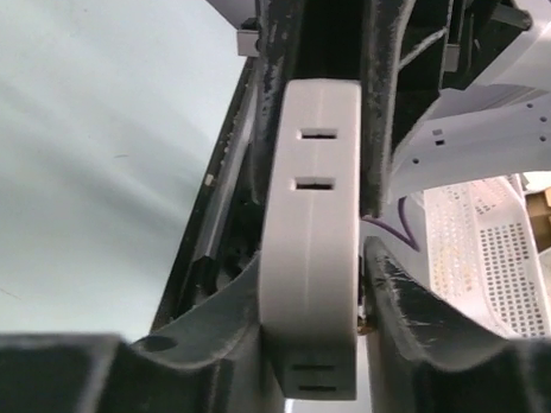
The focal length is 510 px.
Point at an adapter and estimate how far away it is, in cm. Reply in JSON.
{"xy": [309, 195], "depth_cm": 9.8}
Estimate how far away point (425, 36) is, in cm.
16.0
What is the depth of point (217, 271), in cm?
45.9
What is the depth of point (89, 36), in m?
0.462
